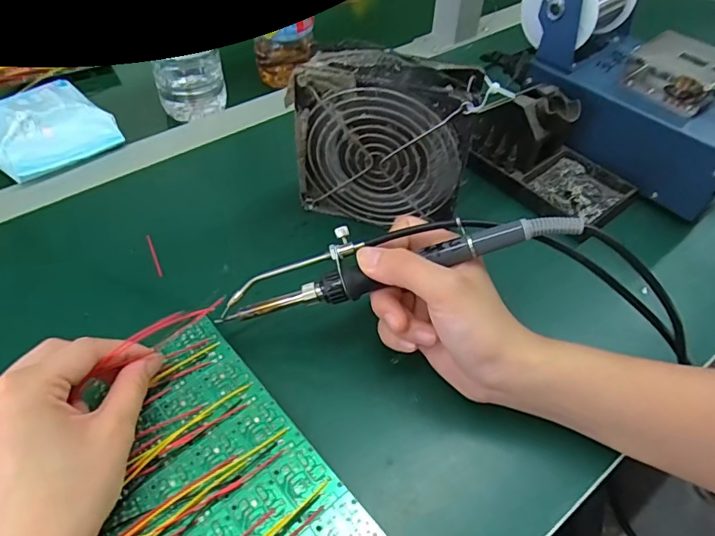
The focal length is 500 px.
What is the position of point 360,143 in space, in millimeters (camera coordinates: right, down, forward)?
(2, -85, 341)

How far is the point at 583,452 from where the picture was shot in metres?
0.283

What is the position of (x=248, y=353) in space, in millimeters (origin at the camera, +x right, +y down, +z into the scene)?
(-69, 54, 316)

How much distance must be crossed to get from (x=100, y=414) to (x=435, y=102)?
0.253m

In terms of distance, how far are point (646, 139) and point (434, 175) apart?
0.599ft

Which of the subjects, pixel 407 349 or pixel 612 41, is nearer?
pixel 407 349

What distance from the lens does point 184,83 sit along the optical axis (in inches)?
19.03

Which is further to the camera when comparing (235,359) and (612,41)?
(612,41)

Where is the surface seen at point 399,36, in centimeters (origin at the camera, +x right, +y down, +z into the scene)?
(5.7, -31.3, 67.5)

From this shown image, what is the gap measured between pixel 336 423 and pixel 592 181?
0.996ft

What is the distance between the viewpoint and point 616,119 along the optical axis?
1.313 ft

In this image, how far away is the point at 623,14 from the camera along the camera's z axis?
0.428 metres

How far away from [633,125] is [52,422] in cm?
42.9

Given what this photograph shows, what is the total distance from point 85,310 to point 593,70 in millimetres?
441

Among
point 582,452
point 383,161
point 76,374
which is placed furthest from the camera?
point 383,161

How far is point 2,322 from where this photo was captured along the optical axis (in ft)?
1.092

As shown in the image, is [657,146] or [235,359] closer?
[235,359]

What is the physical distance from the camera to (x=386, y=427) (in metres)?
0.289

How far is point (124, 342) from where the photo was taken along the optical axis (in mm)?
266

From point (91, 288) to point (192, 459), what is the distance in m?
0.164

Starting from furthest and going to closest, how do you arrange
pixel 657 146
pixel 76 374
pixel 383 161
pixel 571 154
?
pixel 571 154 > pixel 657 146 > pixel 383 161 > pixel 76 374

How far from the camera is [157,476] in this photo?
0.256 meters

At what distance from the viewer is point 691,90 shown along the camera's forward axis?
0.407 m
